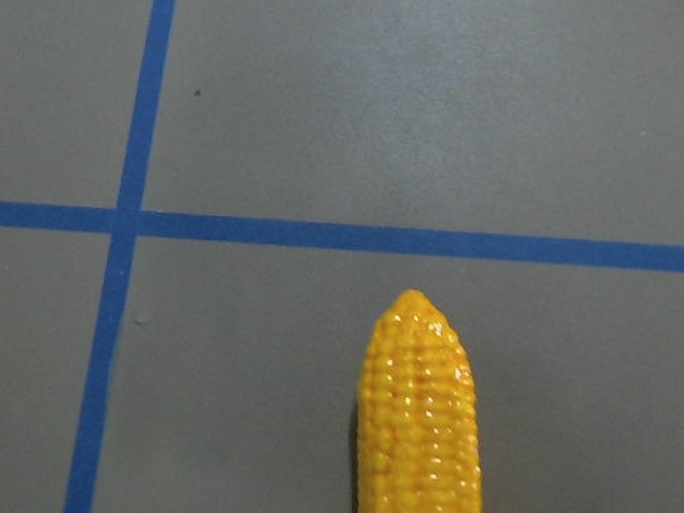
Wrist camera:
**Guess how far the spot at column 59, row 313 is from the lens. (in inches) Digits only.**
9.2

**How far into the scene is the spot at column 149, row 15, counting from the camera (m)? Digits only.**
0.260

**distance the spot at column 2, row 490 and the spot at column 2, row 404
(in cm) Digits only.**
3.0

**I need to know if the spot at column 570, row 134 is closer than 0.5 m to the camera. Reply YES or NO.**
YES

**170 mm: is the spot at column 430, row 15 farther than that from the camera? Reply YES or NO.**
YES

